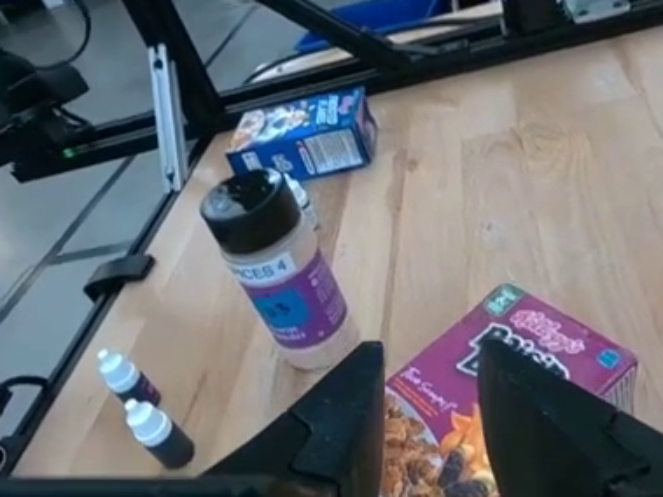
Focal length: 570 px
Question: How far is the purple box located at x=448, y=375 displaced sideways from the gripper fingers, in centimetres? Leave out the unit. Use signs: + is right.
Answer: 2.1

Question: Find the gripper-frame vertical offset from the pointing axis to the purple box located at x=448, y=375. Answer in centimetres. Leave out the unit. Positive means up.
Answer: -7.3

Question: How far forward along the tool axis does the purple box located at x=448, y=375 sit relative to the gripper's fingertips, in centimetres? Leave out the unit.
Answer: 11.3

